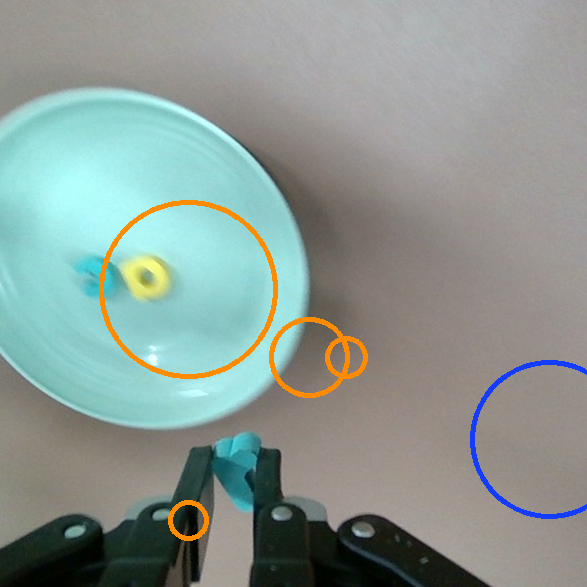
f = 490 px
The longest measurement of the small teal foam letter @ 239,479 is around 0.8 inches.
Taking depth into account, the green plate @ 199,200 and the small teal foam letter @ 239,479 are 6.4 inches apart.
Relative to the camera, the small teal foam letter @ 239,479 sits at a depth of 5.8 inches.
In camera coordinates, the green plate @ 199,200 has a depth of 10.4 inches.
